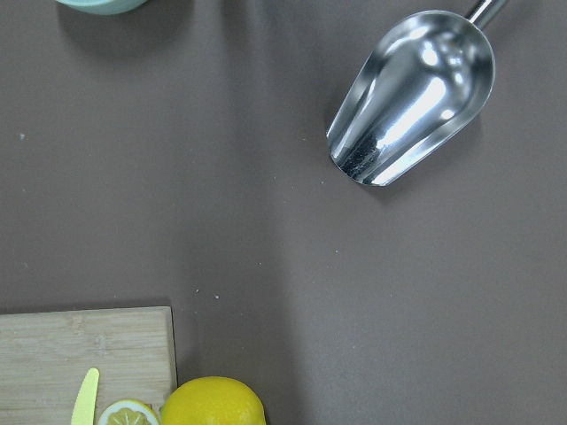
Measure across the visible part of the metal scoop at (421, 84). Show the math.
Actual span ≈ 9.6 cm
Edges: (373, 51), (472, 119)
Apparent span = √((472 − 373)² + (119 − 51)²) = 120 px
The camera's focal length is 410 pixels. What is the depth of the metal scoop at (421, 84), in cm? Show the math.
Distance = focal length × actual span ÷ apparent span = 410 × 9.6 ÷ 120 = 32.8 cm
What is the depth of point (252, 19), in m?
0.379
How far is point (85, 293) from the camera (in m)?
0.396
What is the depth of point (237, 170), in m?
0.380
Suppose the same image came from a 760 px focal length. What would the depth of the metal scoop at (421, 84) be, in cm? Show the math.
Distance = focal length × actual span ÷ apparent span = 760 × 9.6 ÷ 120 = 60.8 cm
